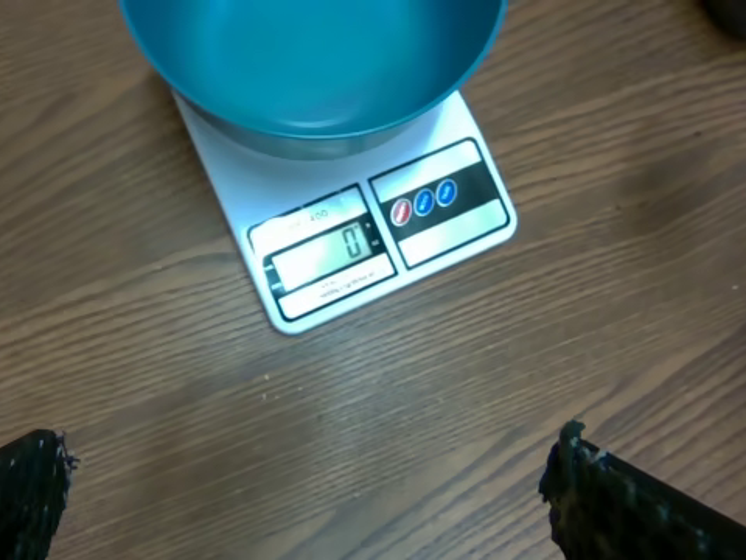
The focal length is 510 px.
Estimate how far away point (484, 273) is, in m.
0.30
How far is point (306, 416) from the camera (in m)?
0.28
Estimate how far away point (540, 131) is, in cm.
31.5
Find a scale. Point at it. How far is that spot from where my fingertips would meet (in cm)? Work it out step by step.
Where the fingertips would meet: at (309, 460), depth ≈ 9.5 cm
Scale: at (359, 223), depth ≈ 27.8 cm
Forward = object depth − fingertip depth = 27.8 − 9.5 = 18.3 cm
Right of the fingertips ≈ 2.6 cm
Down from the fingertips ≈ -6.6 cm
Total distance = √(forward² + right² + down²) = √(18.3² + 2.6² + (-6.6)²) = 19.6 cm
